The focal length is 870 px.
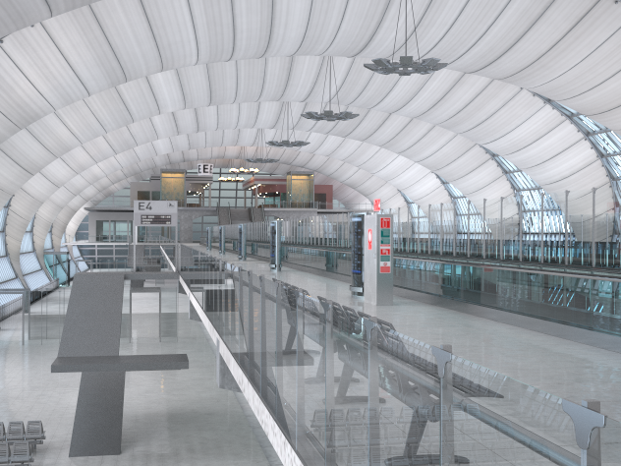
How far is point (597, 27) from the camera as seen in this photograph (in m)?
45.8

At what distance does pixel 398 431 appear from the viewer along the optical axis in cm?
335

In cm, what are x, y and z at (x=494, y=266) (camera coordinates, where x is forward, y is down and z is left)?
(1450, 57, -308)

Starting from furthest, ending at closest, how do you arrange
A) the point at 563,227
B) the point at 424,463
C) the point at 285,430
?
1. the point at 563,227
2. the point at 285,430
3. the point at 424,463

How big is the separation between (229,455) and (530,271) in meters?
14.5

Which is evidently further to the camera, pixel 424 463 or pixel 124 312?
pixel 124 312

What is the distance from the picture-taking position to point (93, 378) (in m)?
29.4

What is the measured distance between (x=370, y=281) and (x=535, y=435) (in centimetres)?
1560

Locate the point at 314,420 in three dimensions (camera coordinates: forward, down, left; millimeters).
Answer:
(5072, 1088, -27)

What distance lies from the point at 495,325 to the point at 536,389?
38.3 feet

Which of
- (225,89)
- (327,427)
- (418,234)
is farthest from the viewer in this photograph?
(225,89)

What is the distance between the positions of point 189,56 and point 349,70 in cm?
1846

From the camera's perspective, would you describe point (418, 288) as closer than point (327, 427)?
No

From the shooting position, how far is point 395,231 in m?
26.1

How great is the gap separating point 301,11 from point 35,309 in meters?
22.4

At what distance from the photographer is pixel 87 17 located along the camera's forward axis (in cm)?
4108

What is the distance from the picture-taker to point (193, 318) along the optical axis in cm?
2232

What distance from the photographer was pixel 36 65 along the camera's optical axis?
42.4 metres

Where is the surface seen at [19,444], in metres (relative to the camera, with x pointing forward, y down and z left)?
(23.19, 5.57, 7.66)

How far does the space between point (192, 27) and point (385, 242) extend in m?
29.6

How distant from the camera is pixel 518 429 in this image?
7.37 ft

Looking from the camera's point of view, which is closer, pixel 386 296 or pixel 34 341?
pixel 386 296

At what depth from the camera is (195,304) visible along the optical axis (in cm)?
1955
